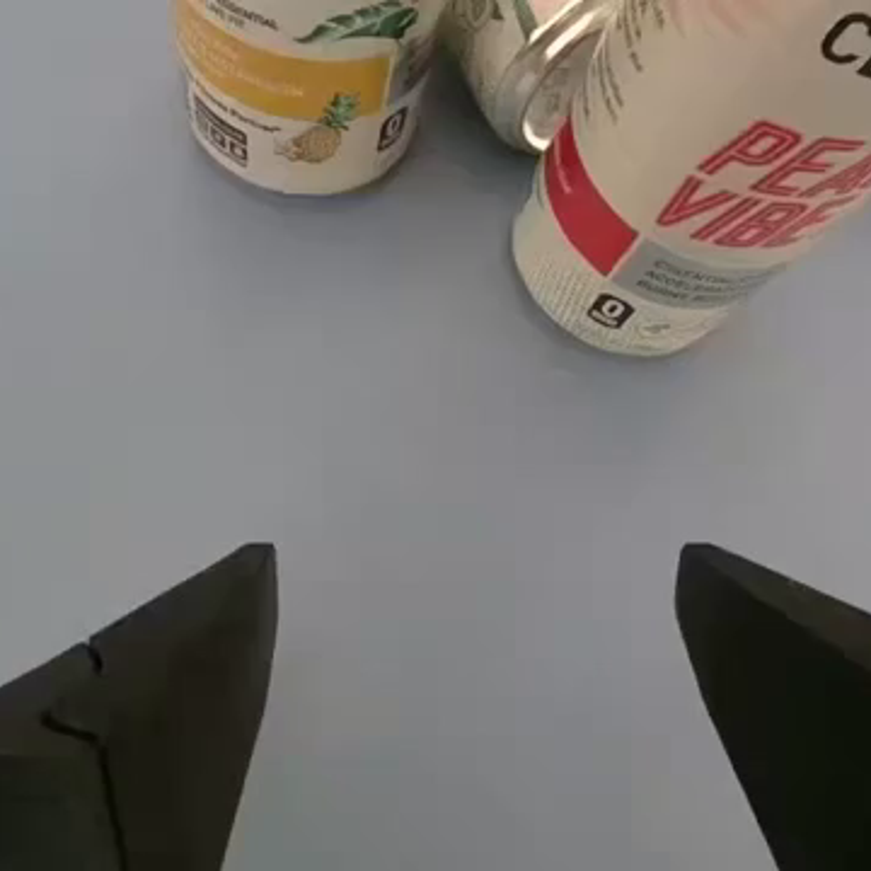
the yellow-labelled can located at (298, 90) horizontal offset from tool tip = left 0.032 m
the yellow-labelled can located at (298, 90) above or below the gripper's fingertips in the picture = above
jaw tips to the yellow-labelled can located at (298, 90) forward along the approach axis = 0.072 m
